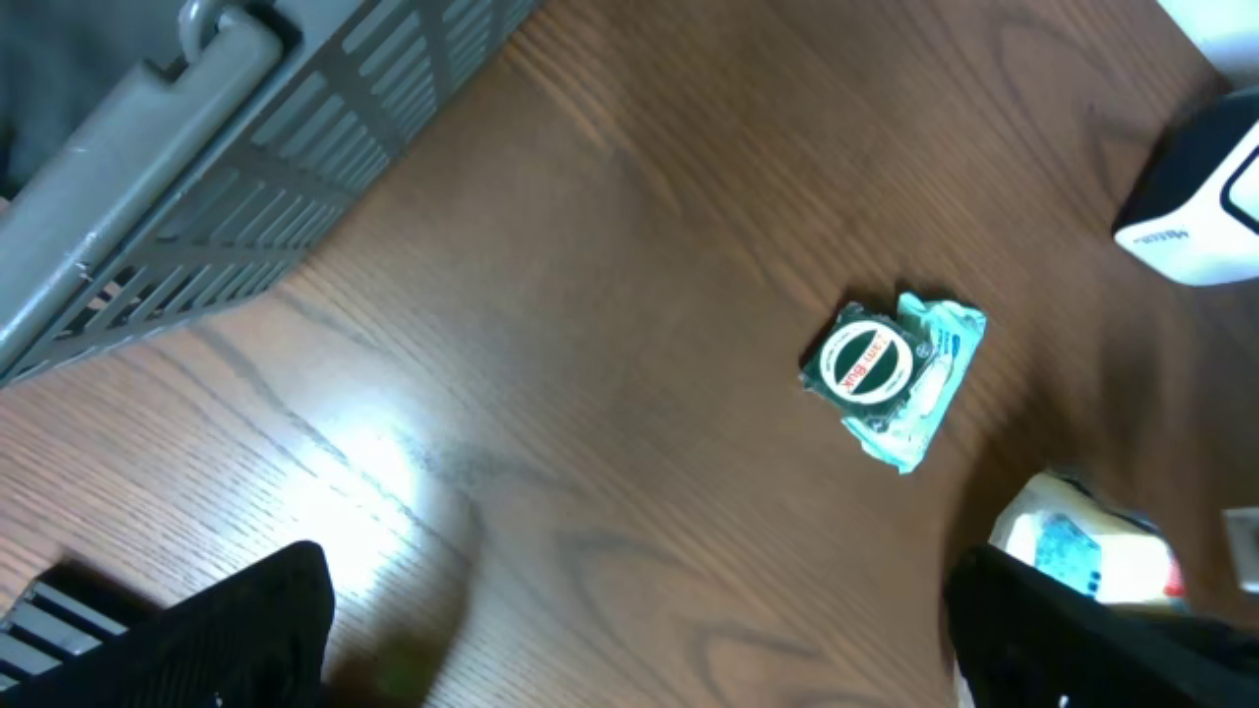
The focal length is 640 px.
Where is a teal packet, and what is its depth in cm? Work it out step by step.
Location: (937, 327)
Endpoints: (853, 433), (919, 301)
Span in the image = √((919 - 853)² + (433 - 301)²) = 148 px
Physical span ≈ 10.1 cm
Distance from the camera = focal length · physical span / span in the image = 640 · 10.1 / 148 = 43.7 cm
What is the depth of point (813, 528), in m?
0.45
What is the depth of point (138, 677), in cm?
6.2
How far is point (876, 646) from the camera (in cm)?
47.3
